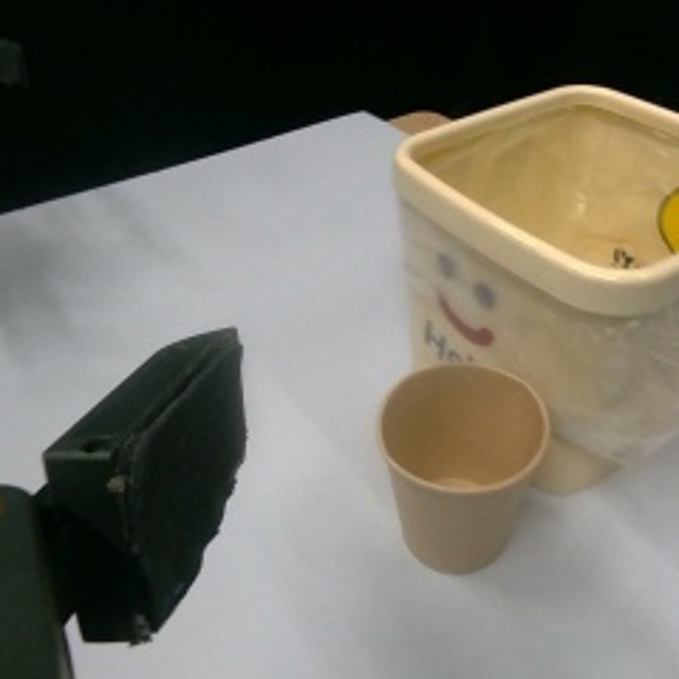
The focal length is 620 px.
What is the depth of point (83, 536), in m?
0.062
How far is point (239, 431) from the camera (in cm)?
9.1
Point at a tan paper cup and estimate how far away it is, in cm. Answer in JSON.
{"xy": [465, 422], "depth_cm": 31.0}
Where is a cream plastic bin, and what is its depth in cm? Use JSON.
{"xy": [601, 219], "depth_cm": 40.3}
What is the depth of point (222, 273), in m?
0.482
